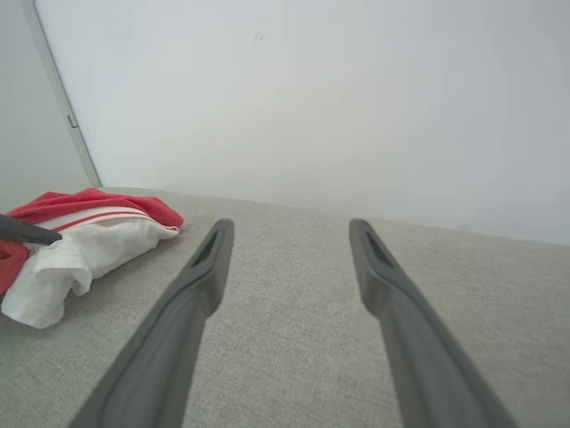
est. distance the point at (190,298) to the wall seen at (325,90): 20.8 inches
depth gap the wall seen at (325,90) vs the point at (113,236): 9.2 inches
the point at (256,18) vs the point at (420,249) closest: the point at (420,249)
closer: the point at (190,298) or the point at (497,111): the point at (190,298)
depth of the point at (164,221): 14.1 inches
